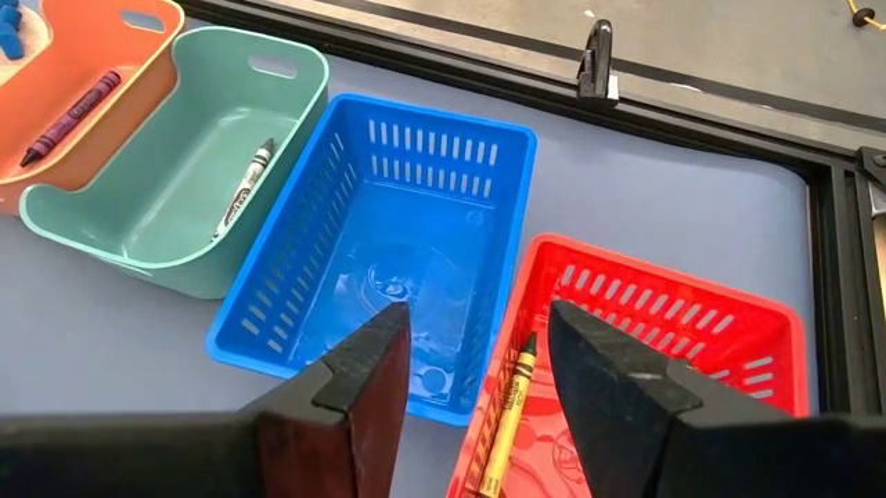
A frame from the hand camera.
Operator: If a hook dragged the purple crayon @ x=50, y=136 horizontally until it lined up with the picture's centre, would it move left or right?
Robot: right
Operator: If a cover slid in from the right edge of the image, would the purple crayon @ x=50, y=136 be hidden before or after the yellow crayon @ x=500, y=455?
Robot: after
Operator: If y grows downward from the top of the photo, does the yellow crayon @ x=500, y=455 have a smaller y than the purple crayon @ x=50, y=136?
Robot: no
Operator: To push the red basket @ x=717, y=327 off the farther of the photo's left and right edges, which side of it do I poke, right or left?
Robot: right
